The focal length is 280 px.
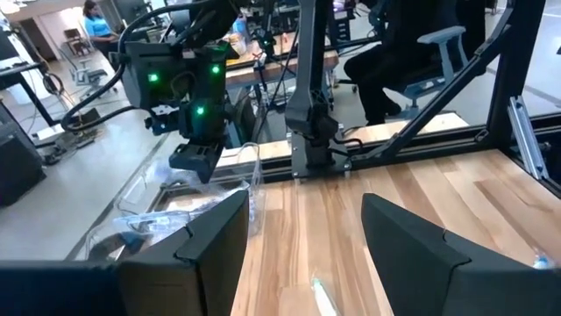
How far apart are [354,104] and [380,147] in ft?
7.686

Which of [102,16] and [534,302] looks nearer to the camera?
[534,302]

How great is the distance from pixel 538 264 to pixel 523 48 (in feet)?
1.139

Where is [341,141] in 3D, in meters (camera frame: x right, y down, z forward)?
(0.136, -0.043, 0.654)

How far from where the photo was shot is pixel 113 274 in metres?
0.035

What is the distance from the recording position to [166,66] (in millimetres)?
337

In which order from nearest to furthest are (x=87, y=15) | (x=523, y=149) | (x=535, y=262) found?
(x=535, y=262), (x=523, y=149), (x=87, y=15)

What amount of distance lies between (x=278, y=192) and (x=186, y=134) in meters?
0.261

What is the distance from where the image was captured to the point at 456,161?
568mm

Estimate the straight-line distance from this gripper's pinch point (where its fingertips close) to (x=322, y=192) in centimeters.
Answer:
47.2

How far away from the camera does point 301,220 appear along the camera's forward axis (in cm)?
51.9

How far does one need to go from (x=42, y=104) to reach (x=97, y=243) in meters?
4.500

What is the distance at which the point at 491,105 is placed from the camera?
54.1 centimetres

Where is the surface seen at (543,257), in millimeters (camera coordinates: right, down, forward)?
(341, 127, 368)

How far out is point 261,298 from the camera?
0.406 meters

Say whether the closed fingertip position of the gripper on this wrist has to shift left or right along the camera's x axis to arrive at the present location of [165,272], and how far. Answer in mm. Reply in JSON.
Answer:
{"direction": "left", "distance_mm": 29}

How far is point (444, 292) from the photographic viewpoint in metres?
0.061

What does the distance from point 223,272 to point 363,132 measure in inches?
27.74

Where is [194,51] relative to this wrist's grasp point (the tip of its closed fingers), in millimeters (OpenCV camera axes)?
(-121, -157, 248)

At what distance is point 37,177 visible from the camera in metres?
2.912

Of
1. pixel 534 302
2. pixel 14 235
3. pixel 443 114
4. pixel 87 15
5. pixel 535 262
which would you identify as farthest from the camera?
pixel 87 15

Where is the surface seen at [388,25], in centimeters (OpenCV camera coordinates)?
(58.8, -74.7, 155.8)

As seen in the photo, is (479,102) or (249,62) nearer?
(249,62)

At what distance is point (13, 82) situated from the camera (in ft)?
10.707

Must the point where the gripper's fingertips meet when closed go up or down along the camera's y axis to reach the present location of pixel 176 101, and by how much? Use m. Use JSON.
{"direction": "up", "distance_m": 0.097}

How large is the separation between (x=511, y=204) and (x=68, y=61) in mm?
6276

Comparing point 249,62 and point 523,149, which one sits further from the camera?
point 249,62
